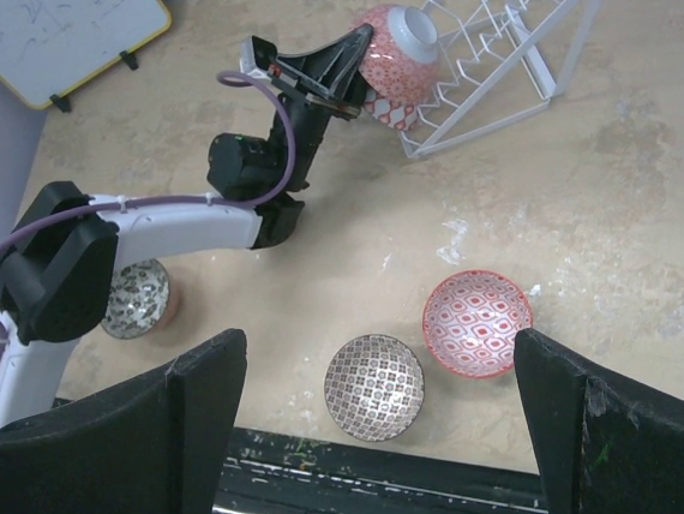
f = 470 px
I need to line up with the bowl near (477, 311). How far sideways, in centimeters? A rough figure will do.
right by 11 centimeters
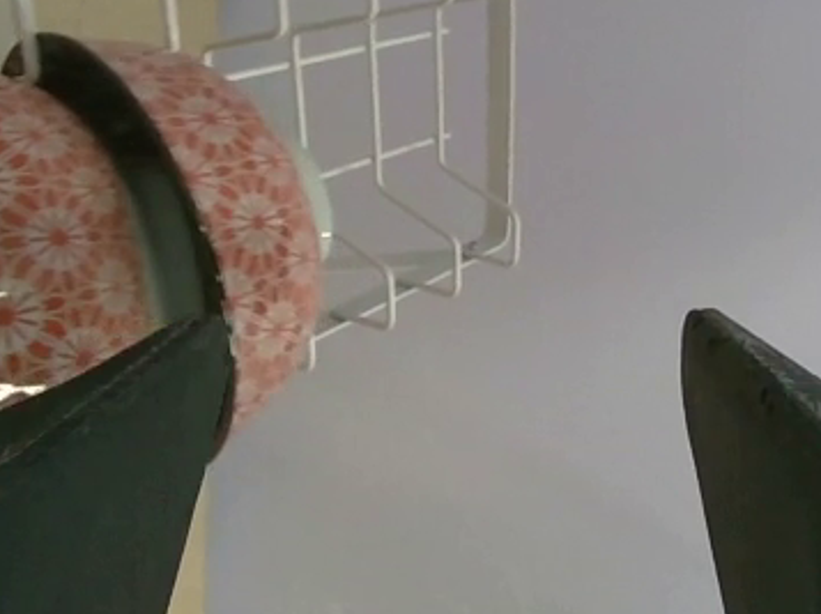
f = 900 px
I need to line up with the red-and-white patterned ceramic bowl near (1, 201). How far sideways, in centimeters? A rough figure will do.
left by 9 centimeters
